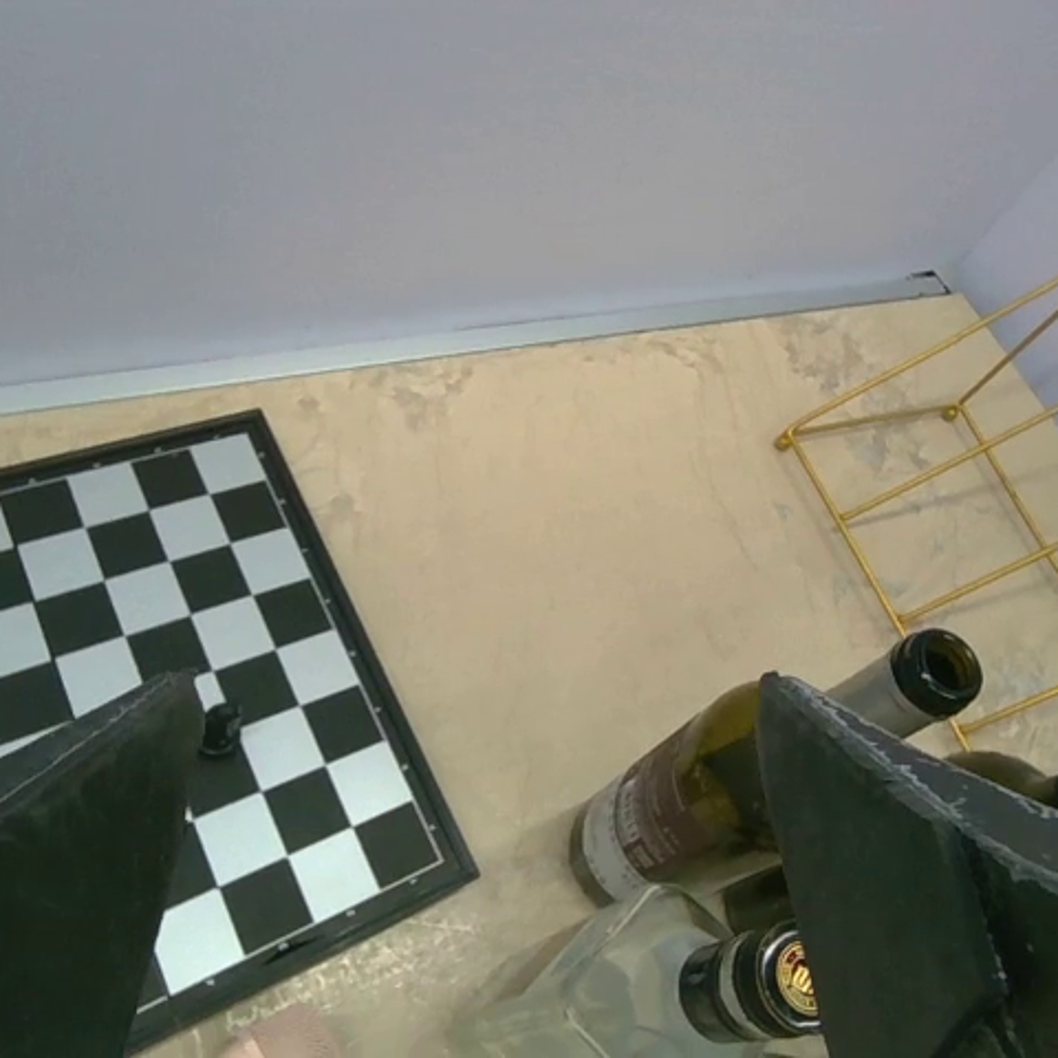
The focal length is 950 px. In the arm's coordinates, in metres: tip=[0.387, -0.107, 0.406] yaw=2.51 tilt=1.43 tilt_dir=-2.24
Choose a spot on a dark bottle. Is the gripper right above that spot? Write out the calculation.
Dark bottle: pixel (673, 825)
Spot straight below the gripper: (300, 1000)
Error right in the picture: about 0.146 m
Error up in the picture: about 0.062 m
Picture right, in the arm's axes = (cos(yaw), sin(yaw)) = (cos(2.51), sin(2.51)) = (-0.807, 0.590)
Picture up, in the arm's axes = (-sin(yaw), cos(yaw)) = (-0.590, -0.807)
Move = error right * picture right + error up * picture up = 0.146 * (-0.807, 0.590) + 0.062 * (-0.590, -0.807) = (-0.154, 0.036) m
Goal = tip + move = (0.387, -0.107) + (-0.154, 0.036) = (0.233, -0.071) m
Length of the move = sqrt((-0.154)^2 + 0.036^2) = 0.158 m
Lined up (within 0.02 m)? 0.158 >= 0.02, so no
